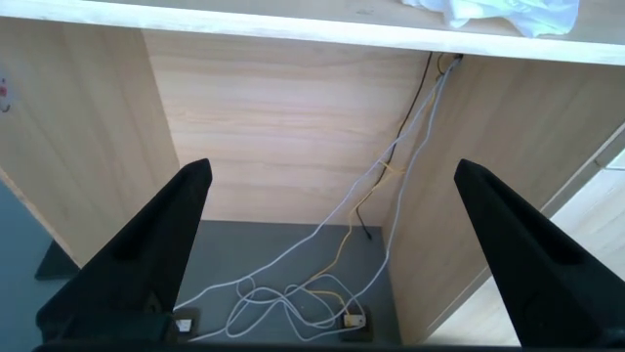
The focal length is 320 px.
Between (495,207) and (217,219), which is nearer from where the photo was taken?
(495,207)

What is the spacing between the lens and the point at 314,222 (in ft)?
4.150

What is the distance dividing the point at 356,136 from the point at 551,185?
1.818ft

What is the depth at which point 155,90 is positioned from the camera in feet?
2.739

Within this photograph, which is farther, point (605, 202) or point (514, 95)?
point (514, 95)

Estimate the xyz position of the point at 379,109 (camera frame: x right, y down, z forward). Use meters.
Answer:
(0.180, -0.203, 0.902)

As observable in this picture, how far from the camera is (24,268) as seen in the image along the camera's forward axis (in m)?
1.056

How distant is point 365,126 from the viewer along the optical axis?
94.3 centimetres

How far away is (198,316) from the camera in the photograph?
3.360 ft

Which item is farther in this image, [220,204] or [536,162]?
[220,204]

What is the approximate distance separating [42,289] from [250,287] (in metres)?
0.663

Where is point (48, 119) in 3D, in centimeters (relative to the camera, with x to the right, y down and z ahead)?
(-40.4, -9.5, 48.8)

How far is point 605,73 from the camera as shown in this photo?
16.22 inches

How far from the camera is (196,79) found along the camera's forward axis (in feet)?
2.733

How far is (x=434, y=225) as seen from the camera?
84.5 centimetres

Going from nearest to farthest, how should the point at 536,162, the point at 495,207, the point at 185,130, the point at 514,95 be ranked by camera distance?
1. the point at 495,207
2. the point at 536,162
3. the point at 514,95
4. the point at 185,130

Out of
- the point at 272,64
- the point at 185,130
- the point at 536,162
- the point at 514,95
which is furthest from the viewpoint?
the point at 185,130

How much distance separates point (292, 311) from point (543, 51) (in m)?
0.979

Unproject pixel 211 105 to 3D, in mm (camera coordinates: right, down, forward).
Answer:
(-282, -210, 886)

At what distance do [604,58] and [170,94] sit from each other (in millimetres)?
869

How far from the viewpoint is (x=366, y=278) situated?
114.0 centimetres

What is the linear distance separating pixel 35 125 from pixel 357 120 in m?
0.708

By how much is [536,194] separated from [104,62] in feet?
2.622
